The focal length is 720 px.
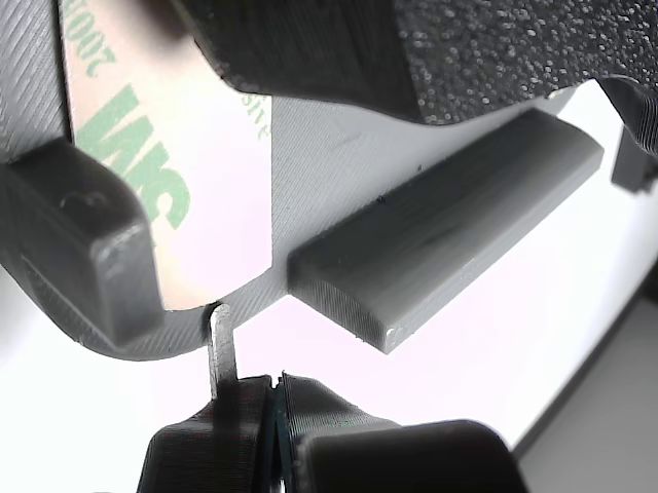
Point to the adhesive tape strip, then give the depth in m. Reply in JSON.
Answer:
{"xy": [175, 175], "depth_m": 0.087}

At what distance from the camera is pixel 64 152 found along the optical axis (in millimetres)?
69

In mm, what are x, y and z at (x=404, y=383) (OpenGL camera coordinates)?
(29, -55, -322)

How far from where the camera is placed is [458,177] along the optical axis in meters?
0.140

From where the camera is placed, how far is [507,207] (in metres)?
0.135

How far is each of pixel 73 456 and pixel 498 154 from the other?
0.122 metres

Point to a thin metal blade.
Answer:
(222,345)

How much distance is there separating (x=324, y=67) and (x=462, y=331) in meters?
0.302

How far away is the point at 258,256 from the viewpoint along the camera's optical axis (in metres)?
0.109

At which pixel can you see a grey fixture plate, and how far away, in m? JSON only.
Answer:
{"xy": [329, 164], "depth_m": 0.115}

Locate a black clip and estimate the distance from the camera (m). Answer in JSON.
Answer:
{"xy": [77, 241], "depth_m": 0.058}

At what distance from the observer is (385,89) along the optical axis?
0.063m

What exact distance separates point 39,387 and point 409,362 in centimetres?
20.1

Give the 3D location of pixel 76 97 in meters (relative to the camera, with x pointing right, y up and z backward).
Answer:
(-0.029, 0.018, -0.070)

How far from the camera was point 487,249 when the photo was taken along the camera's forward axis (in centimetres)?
12.8

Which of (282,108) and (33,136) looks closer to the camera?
(33,136)

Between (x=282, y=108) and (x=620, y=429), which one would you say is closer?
(x=282, y=108)

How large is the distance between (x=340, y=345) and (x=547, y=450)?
24.06 inches

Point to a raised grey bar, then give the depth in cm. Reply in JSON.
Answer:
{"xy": [452, 221], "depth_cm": 12.9}

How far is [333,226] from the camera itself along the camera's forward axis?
12.3cm

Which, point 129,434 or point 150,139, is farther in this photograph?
point 129,434

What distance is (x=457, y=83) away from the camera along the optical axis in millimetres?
63
